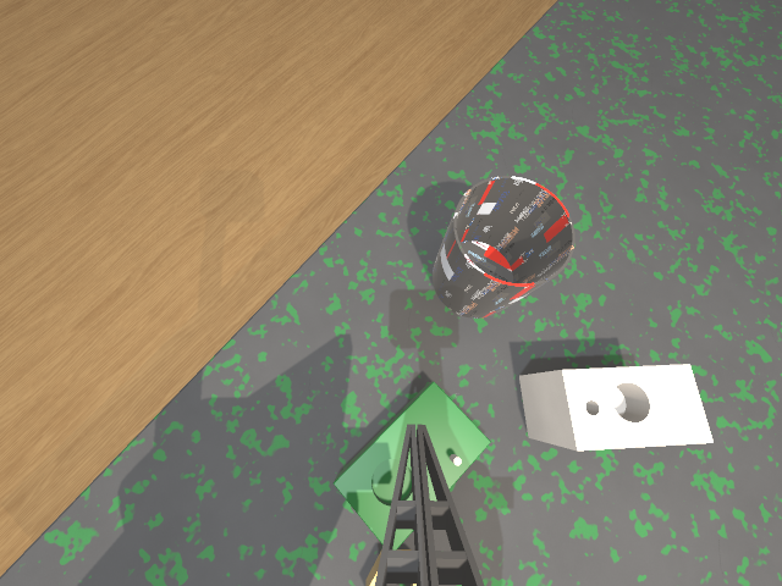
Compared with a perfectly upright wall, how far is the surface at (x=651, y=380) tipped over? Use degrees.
90
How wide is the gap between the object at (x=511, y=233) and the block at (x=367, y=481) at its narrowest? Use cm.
5.6
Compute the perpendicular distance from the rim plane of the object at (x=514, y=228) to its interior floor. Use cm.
8.2
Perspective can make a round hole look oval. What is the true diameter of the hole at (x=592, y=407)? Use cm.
0.8
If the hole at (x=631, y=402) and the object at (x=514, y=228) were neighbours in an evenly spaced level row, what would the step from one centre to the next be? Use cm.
11.5
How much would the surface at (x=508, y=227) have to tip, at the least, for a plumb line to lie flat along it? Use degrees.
1
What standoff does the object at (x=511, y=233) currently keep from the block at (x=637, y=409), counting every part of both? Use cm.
4.7
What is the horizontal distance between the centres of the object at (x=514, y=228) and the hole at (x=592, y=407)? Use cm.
10.7
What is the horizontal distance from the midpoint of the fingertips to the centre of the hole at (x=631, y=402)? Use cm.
13.0
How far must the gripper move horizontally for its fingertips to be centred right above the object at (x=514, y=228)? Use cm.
12.2
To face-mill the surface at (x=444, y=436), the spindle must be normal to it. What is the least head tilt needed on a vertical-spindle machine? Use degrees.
0
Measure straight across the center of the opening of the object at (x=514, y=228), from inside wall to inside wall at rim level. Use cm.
6.7
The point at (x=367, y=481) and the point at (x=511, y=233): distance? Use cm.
19.6
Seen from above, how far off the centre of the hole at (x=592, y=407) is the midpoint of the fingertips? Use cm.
10.7
